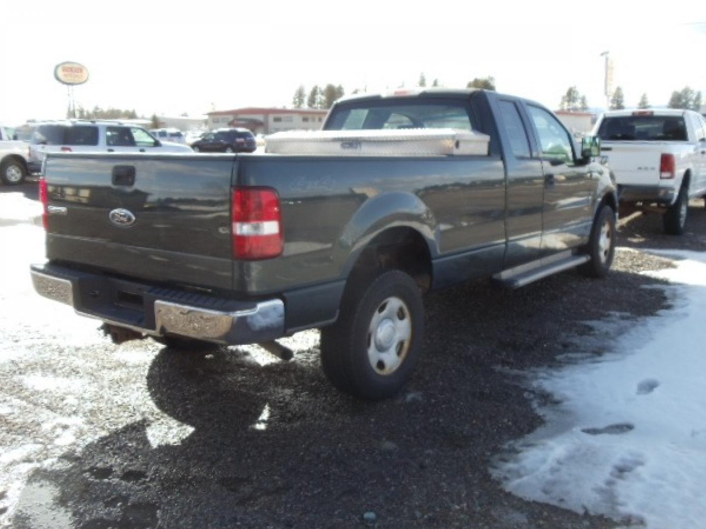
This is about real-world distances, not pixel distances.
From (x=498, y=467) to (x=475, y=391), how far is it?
972 millimetres

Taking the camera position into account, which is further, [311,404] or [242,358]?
[242,358]

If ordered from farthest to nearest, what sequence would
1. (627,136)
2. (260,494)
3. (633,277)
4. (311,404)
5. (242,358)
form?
1. (627,136)
2. (633,277)
3. (242,358)
4. (311,404)
5. (260,494)

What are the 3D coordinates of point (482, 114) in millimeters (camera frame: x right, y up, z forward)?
(1012, 1174, 5196)

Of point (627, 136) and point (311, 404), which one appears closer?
point (311, 404)

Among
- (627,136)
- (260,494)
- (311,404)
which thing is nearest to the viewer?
(260,494)

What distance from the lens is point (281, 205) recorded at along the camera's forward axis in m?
3.18

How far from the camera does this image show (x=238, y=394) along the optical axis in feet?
13.9

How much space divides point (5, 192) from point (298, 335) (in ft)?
48.3

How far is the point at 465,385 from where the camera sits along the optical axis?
14.4 ft

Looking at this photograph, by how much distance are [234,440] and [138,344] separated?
1903mm

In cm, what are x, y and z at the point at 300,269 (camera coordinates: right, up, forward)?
(-26, -3, 335)

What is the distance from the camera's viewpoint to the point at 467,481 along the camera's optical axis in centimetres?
321

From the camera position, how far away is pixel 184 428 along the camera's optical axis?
3759 millimetres

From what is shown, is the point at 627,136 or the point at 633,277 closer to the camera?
the point at 633,277

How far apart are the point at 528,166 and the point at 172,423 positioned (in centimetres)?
342

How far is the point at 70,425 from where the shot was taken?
376 centimetres

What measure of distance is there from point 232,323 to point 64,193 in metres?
1.59

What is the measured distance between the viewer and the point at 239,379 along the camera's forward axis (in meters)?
4.49

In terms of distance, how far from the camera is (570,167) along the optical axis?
6.33 metres

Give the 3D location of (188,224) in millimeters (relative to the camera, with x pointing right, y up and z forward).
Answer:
(-824, 202, 3308)

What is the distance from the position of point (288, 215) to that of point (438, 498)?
1510mm

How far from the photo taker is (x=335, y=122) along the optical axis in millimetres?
6161
